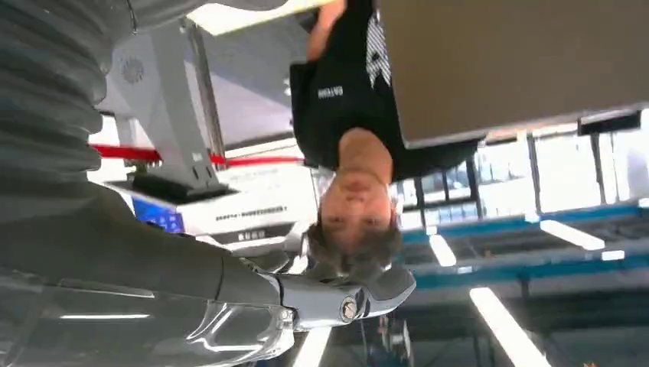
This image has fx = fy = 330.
Query: Figure out the depth difference between the surface at (289, 233) and the closer surface at (420, 280)
I need it in feet. Format: JSON
Result: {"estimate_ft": 11.1}
